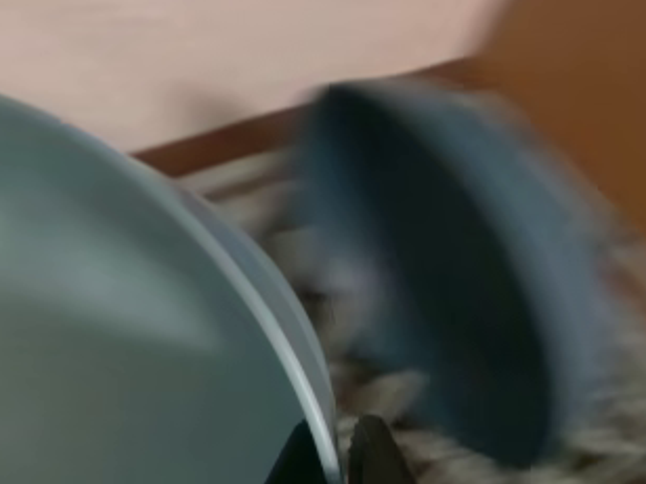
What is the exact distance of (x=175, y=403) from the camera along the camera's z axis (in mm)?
142

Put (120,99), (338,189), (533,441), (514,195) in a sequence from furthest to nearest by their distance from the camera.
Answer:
(120,99) > (338,189) > (533,441) > (514,195)

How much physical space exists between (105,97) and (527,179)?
0.323 meters

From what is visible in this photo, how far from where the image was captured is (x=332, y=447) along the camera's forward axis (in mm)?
83

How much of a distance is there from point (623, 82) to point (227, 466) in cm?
57.2

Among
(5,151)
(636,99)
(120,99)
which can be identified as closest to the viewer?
(5,151)

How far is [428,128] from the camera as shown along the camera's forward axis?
25.4cm

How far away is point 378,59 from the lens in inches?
25.17

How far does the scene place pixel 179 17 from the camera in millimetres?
453

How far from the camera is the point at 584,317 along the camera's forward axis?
0.821ft

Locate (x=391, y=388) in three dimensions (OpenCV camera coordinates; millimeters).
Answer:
(39, 83, 389)

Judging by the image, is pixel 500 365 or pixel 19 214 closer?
pixel 19 214

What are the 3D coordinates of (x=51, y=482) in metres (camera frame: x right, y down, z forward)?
(-0.057, 0.051, 0.143)

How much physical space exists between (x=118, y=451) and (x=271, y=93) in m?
0.468

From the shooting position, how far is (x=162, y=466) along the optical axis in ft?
0.463

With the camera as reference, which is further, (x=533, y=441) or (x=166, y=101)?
(x=166, y=101)

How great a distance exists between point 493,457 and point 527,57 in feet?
1.528

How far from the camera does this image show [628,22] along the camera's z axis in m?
0.578

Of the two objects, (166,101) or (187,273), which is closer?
(187,273)

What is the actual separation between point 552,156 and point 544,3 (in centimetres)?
14.9

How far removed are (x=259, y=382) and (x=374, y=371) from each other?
275mm

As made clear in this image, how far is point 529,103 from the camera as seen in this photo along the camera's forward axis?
27.11 inches

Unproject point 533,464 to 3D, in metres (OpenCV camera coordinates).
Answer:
(0.090, 0.094, 0.290)
